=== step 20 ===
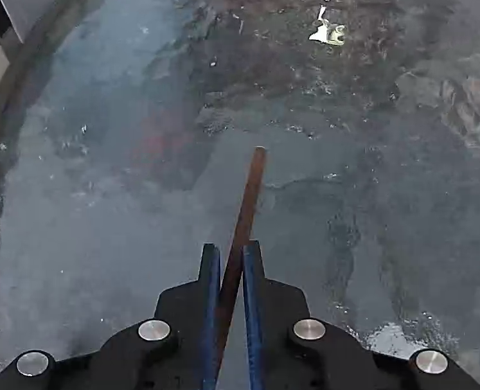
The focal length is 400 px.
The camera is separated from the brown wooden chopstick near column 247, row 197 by 14.6 cm.
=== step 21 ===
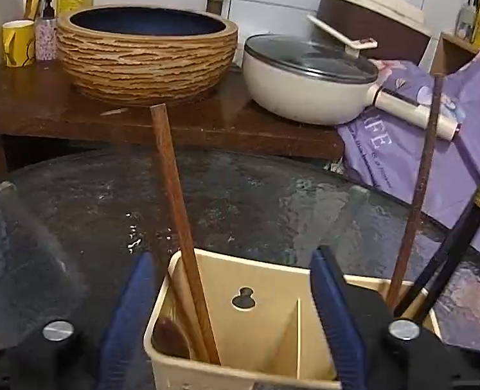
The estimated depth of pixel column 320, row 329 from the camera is 22.7 cm.
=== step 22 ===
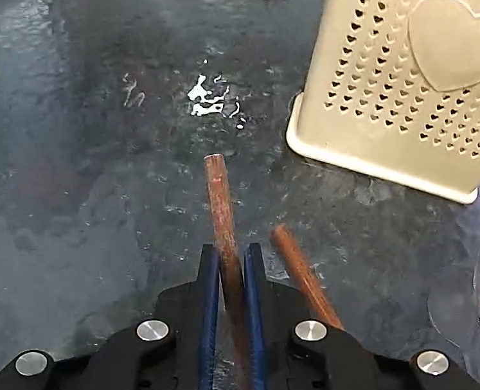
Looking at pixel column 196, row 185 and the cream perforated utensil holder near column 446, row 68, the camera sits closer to the cream perforated utensil holder near column 446, row 68.
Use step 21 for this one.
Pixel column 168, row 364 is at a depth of 15.2 cm.
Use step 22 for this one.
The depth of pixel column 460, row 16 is 14.1 cm.
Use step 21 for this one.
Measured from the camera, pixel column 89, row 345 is 7.8 cm away.
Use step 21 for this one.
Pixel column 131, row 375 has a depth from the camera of 29.3 cm.
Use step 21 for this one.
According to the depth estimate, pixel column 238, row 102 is 80.6 cm from the camera.
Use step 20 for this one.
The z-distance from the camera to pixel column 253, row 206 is 14.5 cm.
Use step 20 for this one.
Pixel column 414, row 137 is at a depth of 15.4 cm.
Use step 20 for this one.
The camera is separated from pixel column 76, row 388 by 7.0 cm.
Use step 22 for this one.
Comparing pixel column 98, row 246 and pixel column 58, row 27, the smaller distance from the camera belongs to pixel column 98, row 246.
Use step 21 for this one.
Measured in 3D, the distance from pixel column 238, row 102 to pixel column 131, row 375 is 62.2 cm.
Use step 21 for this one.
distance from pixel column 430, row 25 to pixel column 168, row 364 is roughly 127.6 cm
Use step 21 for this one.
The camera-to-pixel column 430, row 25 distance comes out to 107.4 cm.
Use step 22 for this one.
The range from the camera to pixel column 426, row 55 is 16.1 cm.
